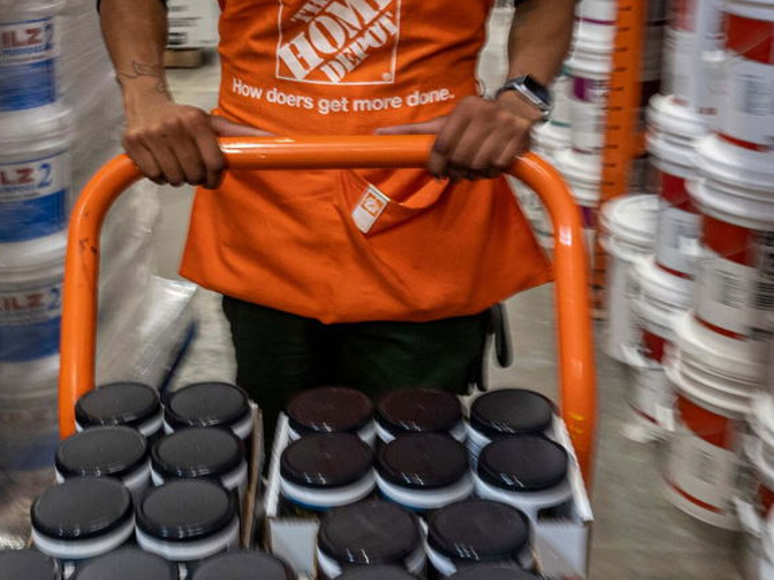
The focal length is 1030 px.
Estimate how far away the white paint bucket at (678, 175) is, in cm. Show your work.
Edge pixels: (676, 100), (668, 272)
Real span ≈ 36.2 cm
Apparent span = √((676 - 668)² + (272 - 100)²) = 172 px
Distance from the camera = focal length × real span / apparent span = 1030 × 36.2 / 172 = 216.8 cm
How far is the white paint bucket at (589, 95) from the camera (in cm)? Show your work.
Edge pixels: (594, 22), (579, 152)
Real span ≈ 37.6 cm
Apparent span = √((594 - 579)² + (152 - 22)²) = 131 px
Distance from the camera = focal length × real span / apparent span = 1030 × 37.6 / 131 = 295.6 cm
